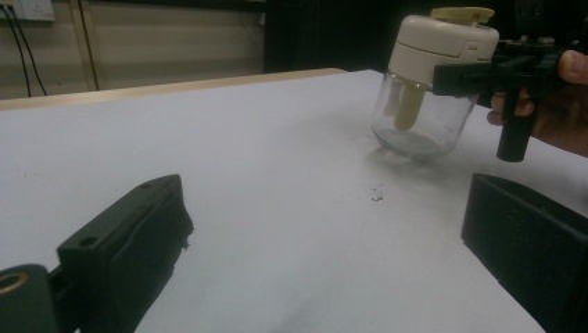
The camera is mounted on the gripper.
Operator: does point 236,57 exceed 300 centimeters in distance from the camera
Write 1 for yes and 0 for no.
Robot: 0
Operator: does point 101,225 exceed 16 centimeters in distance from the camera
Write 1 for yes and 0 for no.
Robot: 0
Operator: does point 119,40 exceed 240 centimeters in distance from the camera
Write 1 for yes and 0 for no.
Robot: 0
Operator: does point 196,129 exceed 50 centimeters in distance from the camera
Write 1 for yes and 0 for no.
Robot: 0
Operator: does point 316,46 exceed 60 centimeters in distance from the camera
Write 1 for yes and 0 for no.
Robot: 1
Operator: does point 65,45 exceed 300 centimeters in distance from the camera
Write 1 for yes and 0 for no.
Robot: 0
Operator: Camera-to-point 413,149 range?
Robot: 28.2 centimeters.
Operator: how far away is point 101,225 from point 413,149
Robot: 26.8 centimeters.
